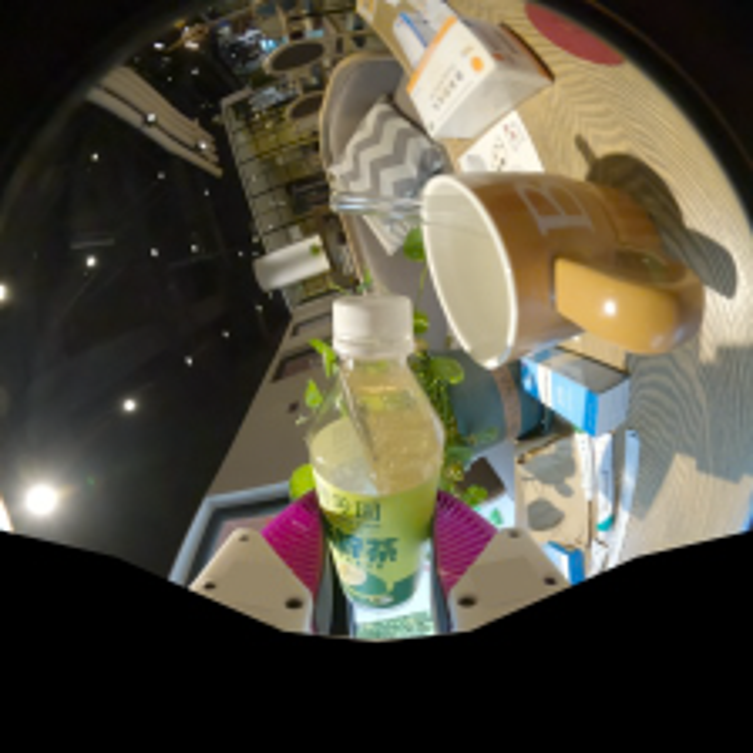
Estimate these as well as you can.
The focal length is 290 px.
grip width for the bottle (mm): 47
the patterned cushion observed depth (mm): 790
depth at the bottle (mm): 94
